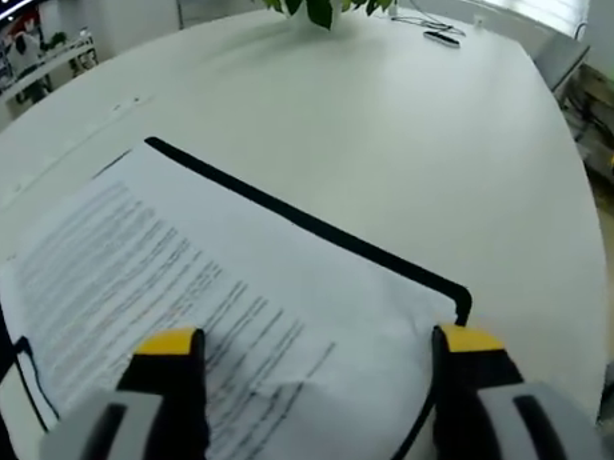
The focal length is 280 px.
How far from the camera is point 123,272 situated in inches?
5.76

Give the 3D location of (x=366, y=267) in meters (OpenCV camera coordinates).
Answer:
(0.031, 0.020, 0.145)

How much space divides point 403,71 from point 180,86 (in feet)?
1.14

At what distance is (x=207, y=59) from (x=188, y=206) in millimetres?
420

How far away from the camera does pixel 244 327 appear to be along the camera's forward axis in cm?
12.7

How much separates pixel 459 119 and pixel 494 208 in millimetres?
146

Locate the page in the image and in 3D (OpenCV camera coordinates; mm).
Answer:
(156, 270), at (-88, 25, 148)

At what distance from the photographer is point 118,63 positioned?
55.8 centimetres

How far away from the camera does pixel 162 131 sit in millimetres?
267

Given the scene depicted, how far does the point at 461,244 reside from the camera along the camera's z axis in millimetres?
165

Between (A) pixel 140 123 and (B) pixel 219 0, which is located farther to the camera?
(B) pixel 219 0

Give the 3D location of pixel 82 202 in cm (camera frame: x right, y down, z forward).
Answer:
(-19.9, -1.8, 18.9)

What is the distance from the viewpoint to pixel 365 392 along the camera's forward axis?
0.10 meters

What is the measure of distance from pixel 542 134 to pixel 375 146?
10.44 inches

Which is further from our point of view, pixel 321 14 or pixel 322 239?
pixel 321 14

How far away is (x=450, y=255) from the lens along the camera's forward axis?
161mm

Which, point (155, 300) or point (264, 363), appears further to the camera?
point (155, 300)

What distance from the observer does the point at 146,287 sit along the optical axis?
0.14 meters
